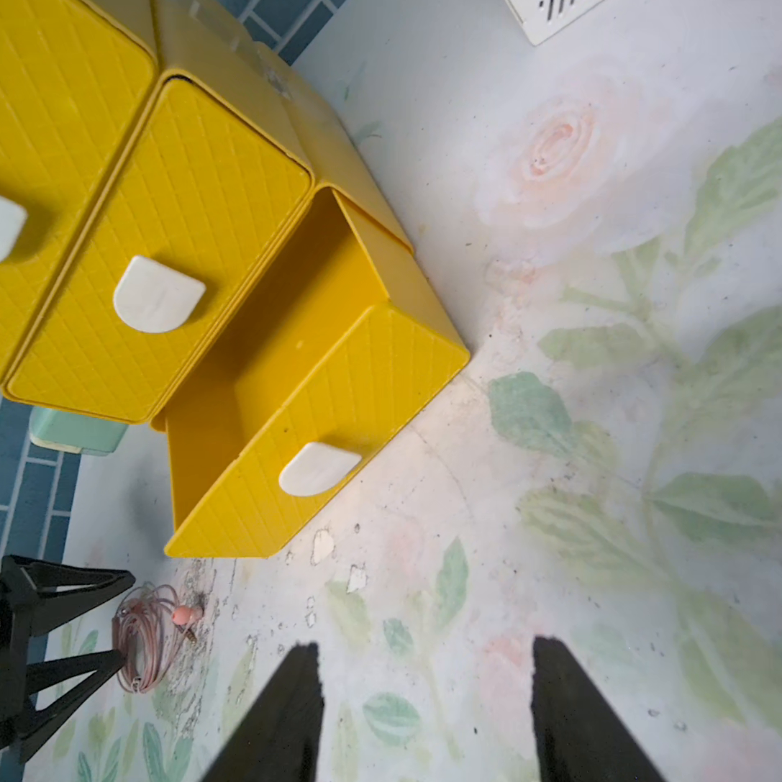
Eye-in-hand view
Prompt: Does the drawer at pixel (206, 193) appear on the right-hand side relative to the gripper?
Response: No.

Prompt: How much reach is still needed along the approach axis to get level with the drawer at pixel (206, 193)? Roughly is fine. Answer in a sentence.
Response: Only counting the approach direction, the drawer at pixel (206, 193) is forward of the fingertip plane by 17 centimetres.

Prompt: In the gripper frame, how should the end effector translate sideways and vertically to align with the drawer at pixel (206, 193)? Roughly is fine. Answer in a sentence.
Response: The in-plane displacement from the gripper axis to the drawer at pixel (206, 193) amounts to 9 centimetres to the left and 6 centimetres up.

